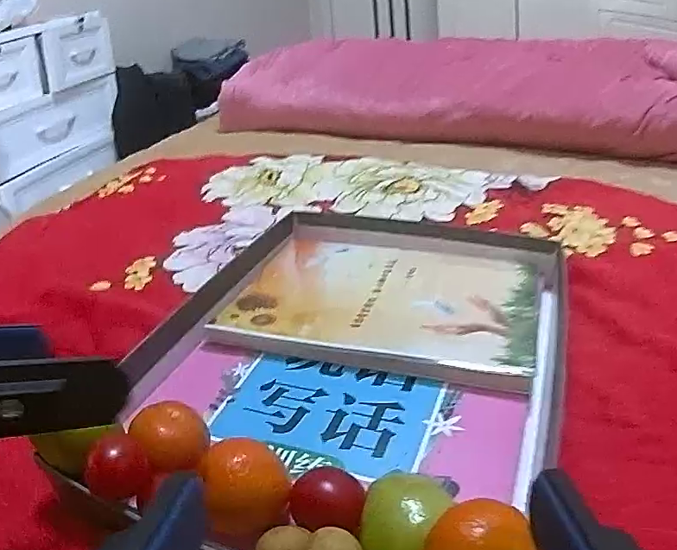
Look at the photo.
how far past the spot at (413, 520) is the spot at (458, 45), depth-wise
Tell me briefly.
by 74.1 cm

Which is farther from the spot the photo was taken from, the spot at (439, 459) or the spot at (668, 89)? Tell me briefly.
Looks like the spot at (668, 89).

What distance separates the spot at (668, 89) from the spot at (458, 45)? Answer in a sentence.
I'd say 40.2 cm.

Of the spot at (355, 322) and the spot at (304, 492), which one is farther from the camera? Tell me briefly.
The spot at (355, 322).

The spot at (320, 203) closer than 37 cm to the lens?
No.

